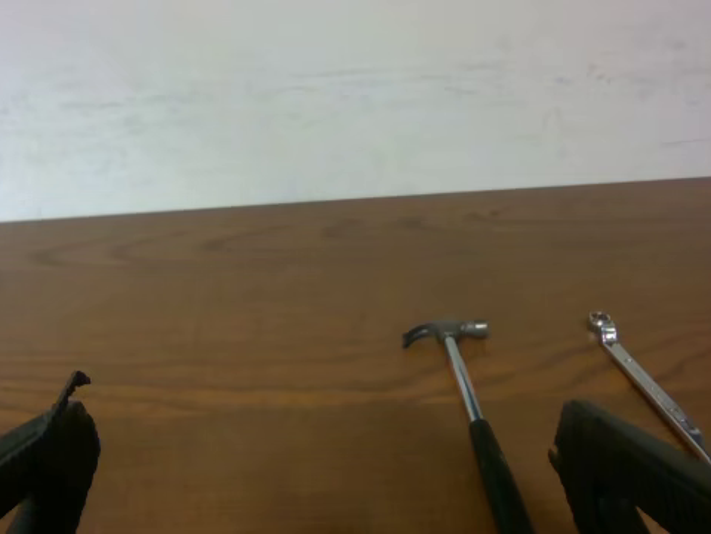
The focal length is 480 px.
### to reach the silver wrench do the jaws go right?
yes

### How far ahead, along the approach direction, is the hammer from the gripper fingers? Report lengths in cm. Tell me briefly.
10.5 cm more.

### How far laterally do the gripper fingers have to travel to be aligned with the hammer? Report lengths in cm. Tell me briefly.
Something like 9.5 cm right.

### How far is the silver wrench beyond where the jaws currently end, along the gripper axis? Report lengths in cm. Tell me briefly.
16.2 cm forward.

